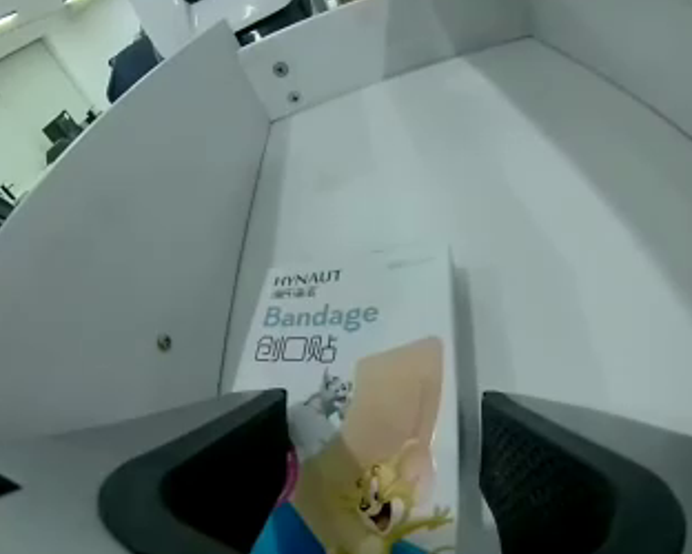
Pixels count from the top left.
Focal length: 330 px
Input: In this picture, how far from the camera is the open white drawer at pixel (608,198) in cm? Digits only.
Output: 13.0
Input: Between point (167,125) and point (500,80), which is at greater depth?
Output: point (500,80)
Input: what is distance between point (449,346) and the open white drawer at pixel (608,198)
(in cm) Digits only.
Output: 11.2
Input: Along the viewing direction, how far away is the bandage box at pixel (338,329) in cm? Digits only.
Output: 12.7
Input: What's the z-distance of point (595,342) from the camera in cm? Digits only.
Output: 10.2
Input: Would you say point (449,346) lies more than 20 cm from where the camera is? True or false?
Output: False
